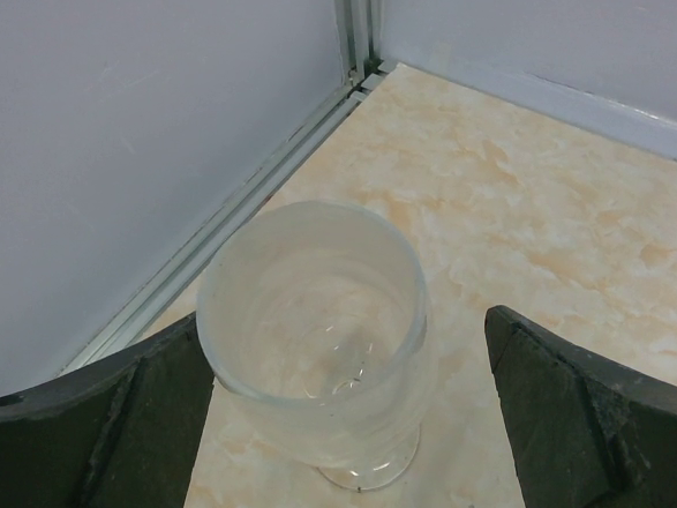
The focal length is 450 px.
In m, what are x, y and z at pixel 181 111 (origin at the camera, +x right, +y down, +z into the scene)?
(-0.116, -0.106, 0.337)

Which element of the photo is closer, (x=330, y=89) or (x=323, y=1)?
(x=323, y=1)

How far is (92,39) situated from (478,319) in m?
0.287

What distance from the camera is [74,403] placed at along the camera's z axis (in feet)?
0.244

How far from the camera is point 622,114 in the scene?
364 millimetres

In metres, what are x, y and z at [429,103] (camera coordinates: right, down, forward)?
(0.081, -0.134, 0.400)

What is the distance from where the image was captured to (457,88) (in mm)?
406

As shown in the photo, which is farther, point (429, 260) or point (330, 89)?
point (330, 89)

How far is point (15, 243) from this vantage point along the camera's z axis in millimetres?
281

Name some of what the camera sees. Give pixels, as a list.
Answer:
- clear glass [314, 328]

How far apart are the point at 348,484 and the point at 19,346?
0.807ft

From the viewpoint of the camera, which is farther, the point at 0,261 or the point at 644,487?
the point at 0,261

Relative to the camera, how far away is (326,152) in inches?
15.01

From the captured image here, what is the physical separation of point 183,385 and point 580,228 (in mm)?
296

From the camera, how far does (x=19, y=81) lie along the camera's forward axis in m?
0.244

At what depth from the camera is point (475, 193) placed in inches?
13.45

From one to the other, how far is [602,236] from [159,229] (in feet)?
1.107

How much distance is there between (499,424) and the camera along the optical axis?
0.832 feet
